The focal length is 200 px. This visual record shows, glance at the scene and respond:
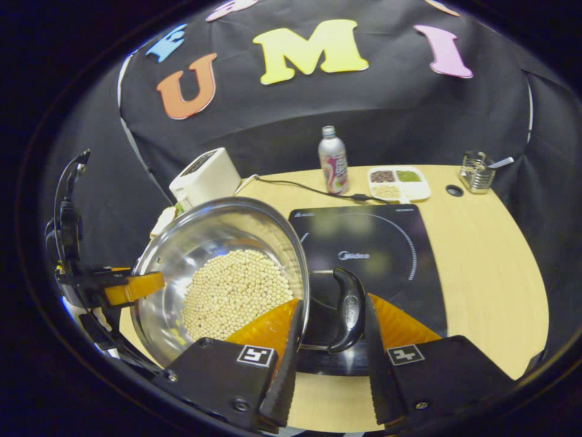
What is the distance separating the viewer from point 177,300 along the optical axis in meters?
0.24

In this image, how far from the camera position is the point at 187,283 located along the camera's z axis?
26.7 cm

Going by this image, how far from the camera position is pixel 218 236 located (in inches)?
10.95

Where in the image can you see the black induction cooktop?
(388,242)

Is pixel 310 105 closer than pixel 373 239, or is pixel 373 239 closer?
pixel 373 239

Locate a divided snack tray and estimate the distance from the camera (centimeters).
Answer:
(398, 182), 46.4 centimeters

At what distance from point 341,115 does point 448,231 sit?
53.5cm

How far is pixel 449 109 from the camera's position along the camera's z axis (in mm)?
401

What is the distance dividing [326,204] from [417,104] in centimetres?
51.0

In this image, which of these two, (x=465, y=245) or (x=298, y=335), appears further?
(x=465, y=245)

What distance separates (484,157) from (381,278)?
1.592 ft

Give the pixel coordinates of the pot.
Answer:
(213,230)

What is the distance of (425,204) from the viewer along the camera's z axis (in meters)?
0.39

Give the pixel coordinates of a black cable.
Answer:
[360,198]

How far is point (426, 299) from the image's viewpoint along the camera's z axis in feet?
0.68

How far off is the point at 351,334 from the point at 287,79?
0.76m

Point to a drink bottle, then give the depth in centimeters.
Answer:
(333, 161), 44.2 centimeters

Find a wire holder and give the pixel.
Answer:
(478, 171)

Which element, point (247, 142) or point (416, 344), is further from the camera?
point (247, 142)

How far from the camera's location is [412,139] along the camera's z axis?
550 mm

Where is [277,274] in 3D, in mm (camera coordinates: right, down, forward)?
(-18, 76, 228)

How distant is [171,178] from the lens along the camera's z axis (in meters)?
0.90

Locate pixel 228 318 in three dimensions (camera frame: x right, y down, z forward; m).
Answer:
(-0.084, 0.136, 0.203)
